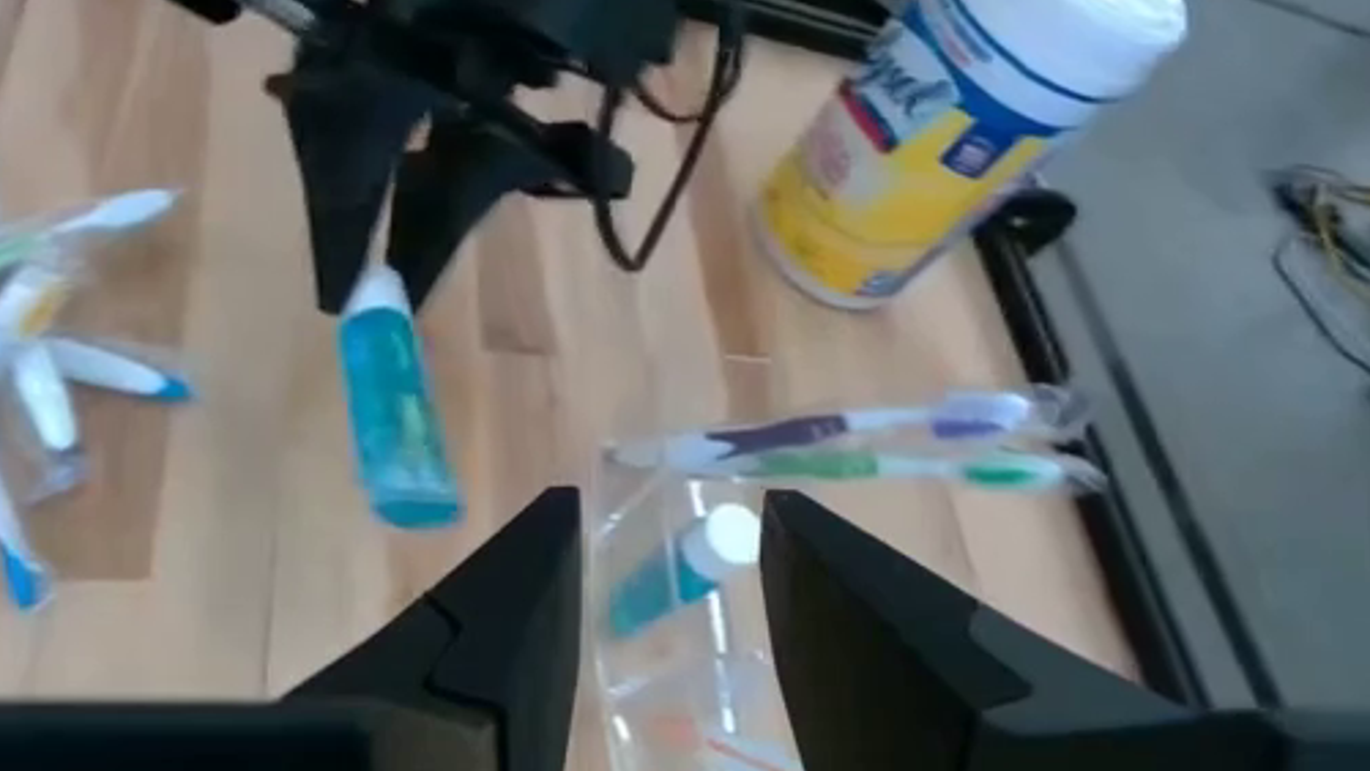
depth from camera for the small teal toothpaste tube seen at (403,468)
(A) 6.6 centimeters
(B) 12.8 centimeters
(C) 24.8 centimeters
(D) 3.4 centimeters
(C)
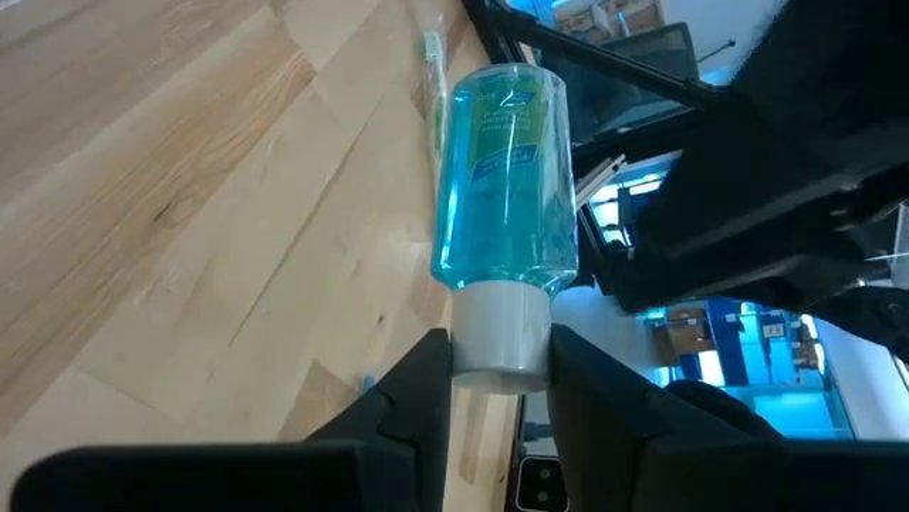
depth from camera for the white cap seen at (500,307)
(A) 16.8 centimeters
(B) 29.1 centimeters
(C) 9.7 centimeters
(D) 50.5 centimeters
(C)
